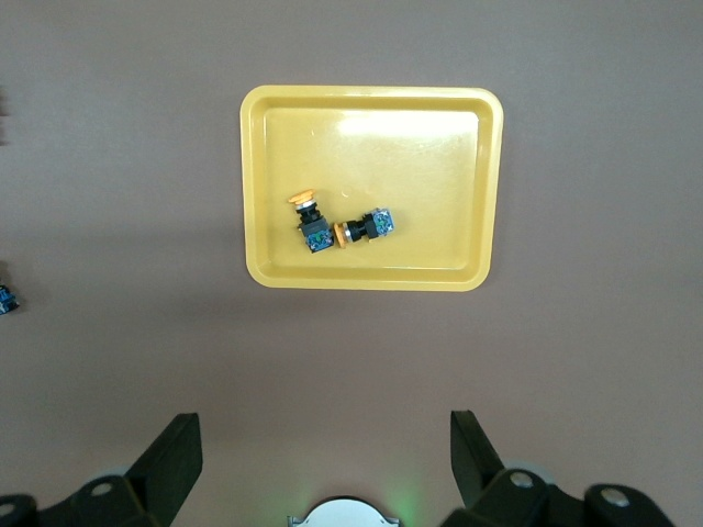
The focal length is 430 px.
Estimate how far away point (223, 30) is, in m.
0.54
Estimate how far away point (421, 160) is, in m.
0.57
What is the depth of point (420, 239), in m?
0.60
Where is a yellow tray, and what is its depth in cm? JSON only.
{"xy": [411, 150], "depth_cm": 56.7}
